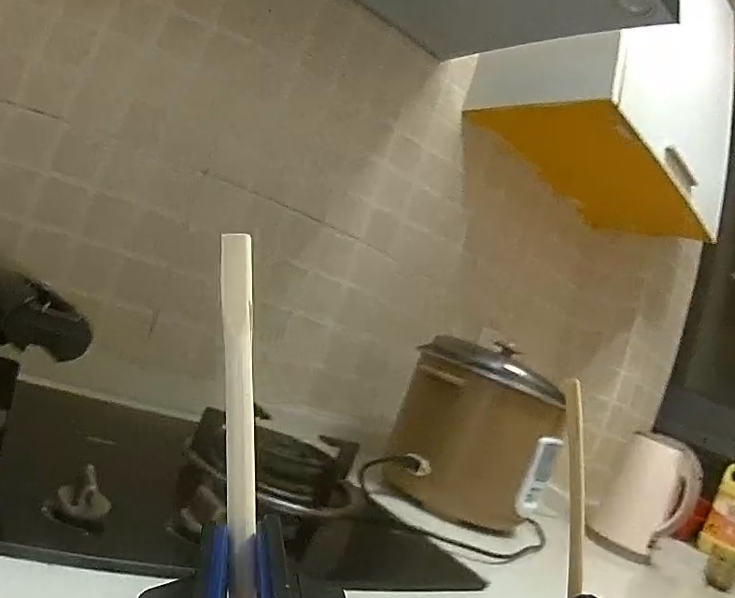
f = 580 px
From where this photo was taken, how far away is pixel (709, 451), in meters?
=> Depth: 1.279 m.
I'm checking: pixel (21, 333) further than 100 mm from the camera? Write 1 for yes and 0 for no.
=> 1
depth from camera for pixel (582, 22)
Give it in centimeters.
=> Estimated at 77.6 cm.
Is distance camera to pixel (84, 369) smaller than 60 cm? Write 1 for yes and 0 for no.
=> 0
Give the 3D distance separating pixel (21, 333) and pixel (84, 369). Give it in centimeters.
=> Estimated: 62.0 cm.
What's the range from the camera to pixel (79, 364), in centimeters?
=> That's 75.0 cm.
